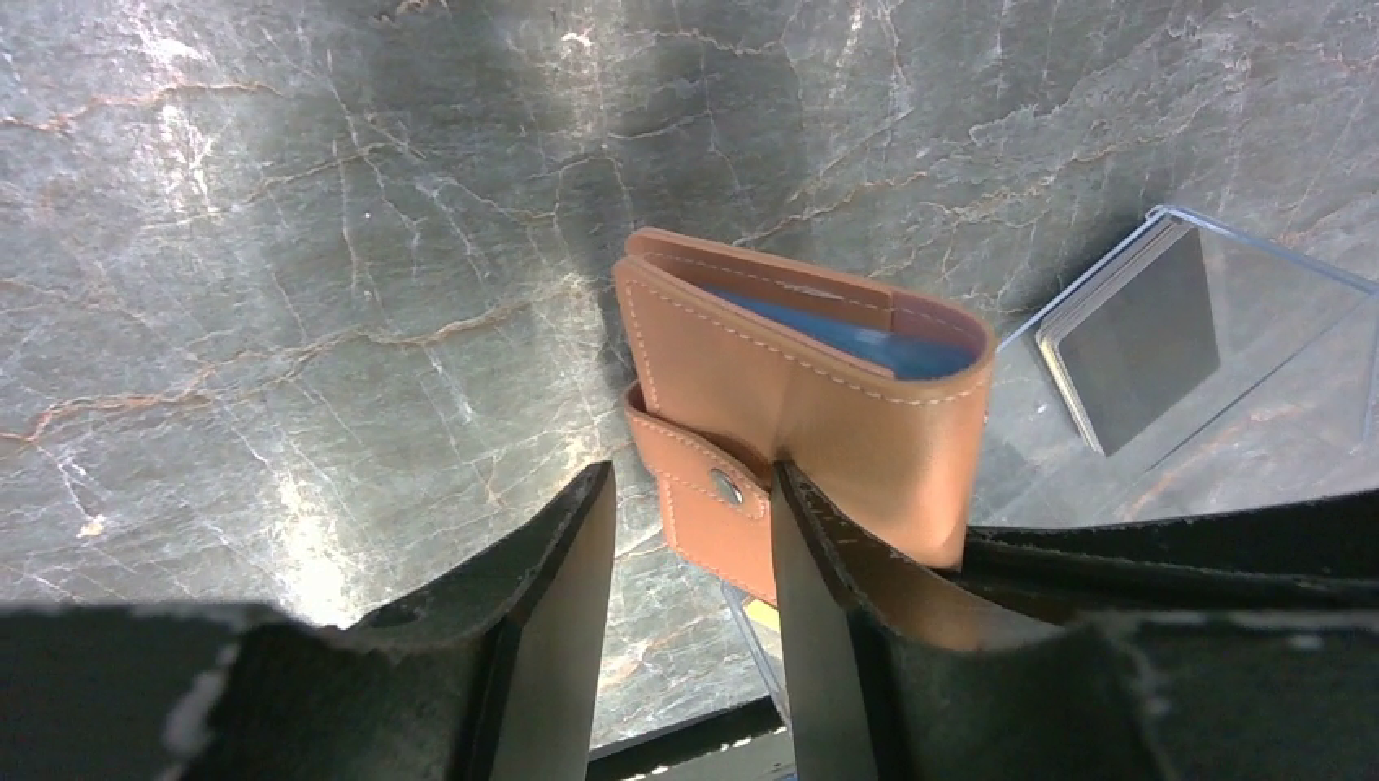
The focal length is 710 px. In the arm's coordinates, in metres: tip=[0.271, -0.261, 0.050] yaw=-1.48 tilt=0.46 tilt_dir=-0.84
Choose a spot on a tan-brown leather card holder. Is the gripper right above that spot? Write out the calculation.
Tan-brown leather card holder: pixel (748, 397)
Spot straight below the gripper: (667, 439)
Offset right in the picture ≈ 0.010 m
Offset up in the picture ≈ 0.022 m
Picture right, in the arm's axes = (cos(yaw), sin(yaw)) = (cos(-1.48), sin(-1.48)) = (0.091, -0.996)
Picture up, in the arm's axes = (-sin(yaw), cos(yaw)) = (0.996, 0.091)
Move = offset right × picture right + offset up × picture up = 0.010 × (0.091, -0.996) + 0.022 × (0.996, 0.091) = (0.023, -0.008) m
New position = tip + move = (0.271, -0.261) + (0.023, -0.008) = (0.294, -0.269) m
Distance to move = √(0.023² + (-0.008)²) = 0.024 m
Lined up (within 0.02 m)? 0.024 ≥ 0.02, so no
